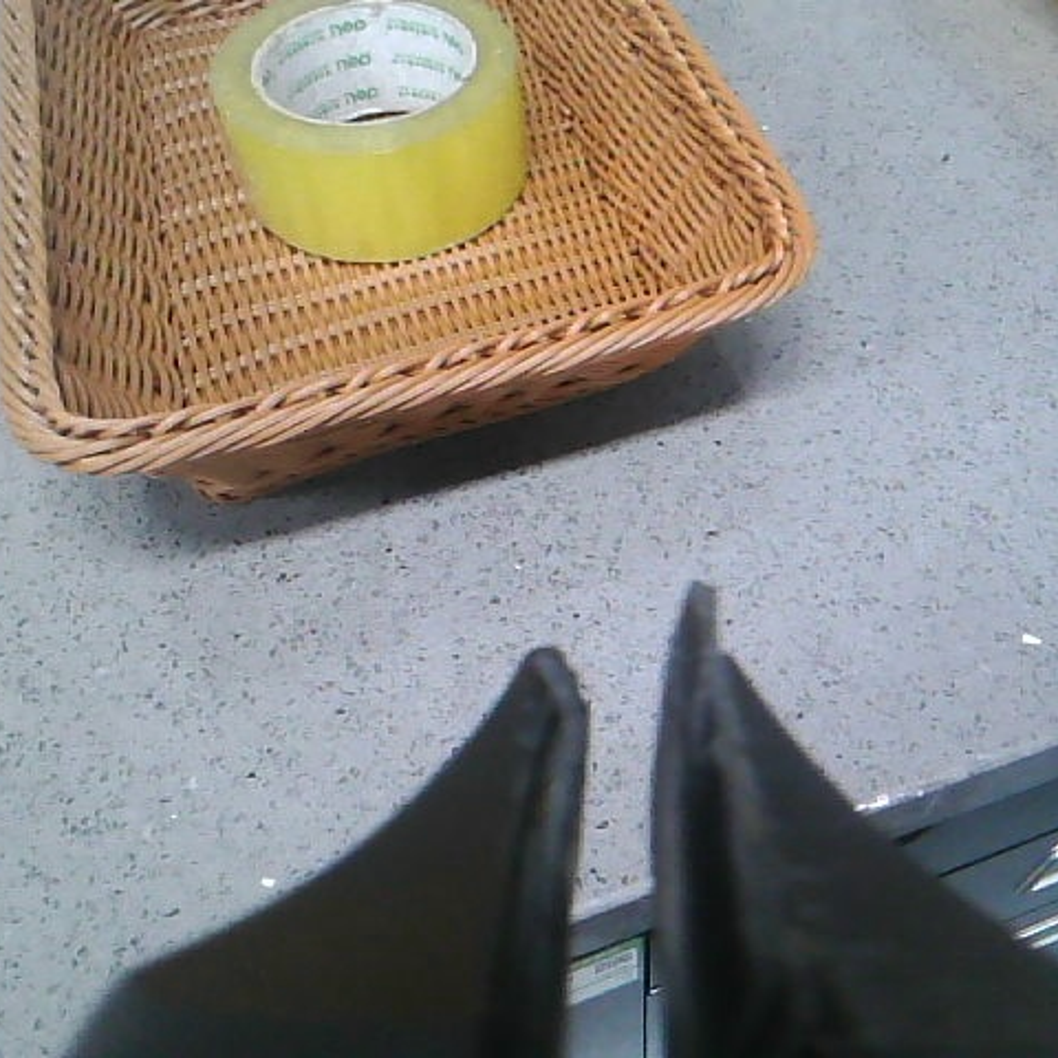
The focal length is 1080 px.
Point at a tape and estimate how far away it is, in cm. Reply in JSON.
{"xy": [426, 177], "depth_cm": 37.8}
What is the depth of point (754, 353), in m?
0.393
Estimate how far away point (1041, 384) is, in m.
0.383
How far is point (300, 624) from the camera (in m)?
0.330
